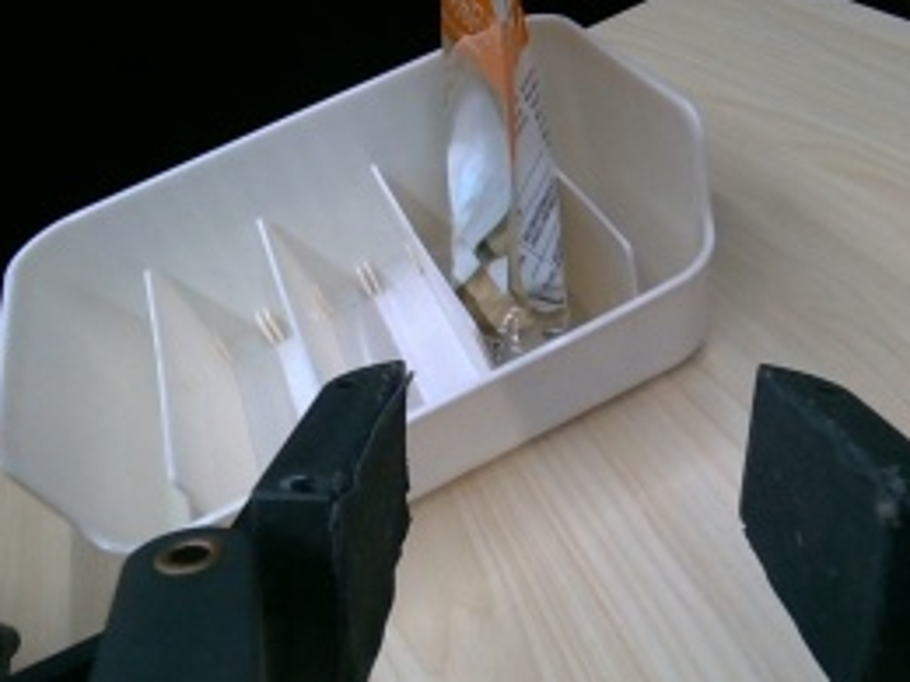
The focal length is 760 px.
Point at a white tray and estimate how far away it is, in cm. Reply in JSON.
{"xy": [243, 281], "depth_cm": 33.7}
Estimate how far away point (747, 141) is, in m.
0.378
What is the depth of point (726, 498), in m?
0.249
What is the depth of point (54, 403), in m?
0.254
